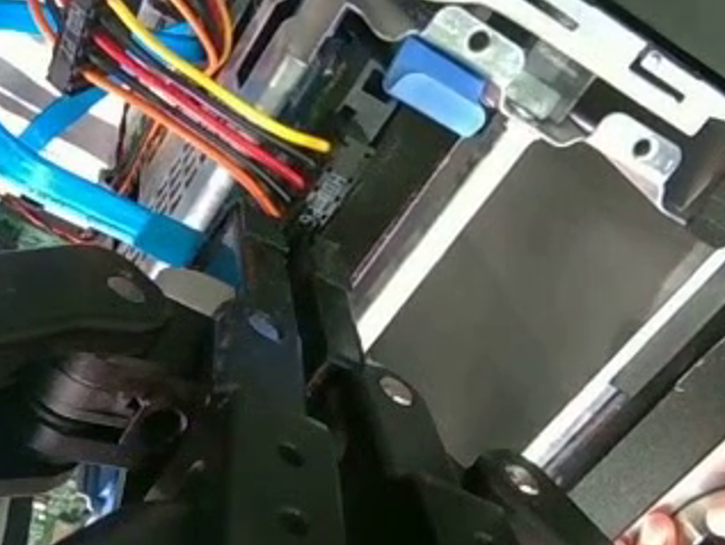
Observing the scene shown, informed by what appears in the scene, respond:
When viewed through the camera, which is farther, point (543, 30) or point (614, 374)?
point (614, 374)

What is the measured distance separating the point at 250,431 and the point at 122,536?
0.02m

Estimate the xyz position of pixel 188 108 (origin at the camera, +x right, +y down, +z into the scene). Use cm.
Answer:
(-2.9, -2.7, 15.0)

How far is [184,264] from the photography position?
16.9 cm

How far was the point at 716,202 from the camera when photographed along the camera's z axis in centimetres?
16.1

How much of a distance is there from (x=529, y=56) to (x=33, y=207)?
160 mm

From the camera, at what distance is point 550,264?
9.45 inches

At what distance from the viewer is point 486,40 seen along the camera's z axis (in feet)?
0.49

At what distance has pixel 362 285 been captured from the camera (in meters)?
0.18

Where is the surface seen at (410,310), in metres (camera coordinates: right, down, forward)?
(0.015, 0.012, 0.302)

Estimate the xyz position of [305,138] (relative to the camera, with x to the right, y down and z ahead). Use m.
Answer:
(-0.010, -0.022, 0.155)

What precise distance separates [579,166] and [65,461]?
0.17 meters

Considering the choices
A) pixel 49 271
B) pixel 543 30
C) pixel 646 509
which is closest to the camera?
pixel 49 271

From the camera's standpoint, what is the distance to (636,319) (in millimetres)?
179

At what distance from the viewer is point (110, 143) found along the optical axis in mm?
310

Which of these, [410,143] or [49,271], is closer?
[49,271]

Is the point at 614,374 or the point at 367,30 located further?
the point at 614,374

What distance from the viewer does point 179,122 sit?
0.496 ft

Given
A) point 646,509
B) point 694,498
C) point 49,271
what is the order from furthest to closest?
point 694,498
point 646,509
point 49,271

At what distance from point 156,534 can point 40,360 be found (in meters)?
0.03

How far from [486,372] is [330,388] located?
109 millimetres

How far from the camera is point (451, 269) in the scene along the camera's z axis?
0.948ft

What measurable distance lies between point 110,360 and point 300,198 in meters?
0.06
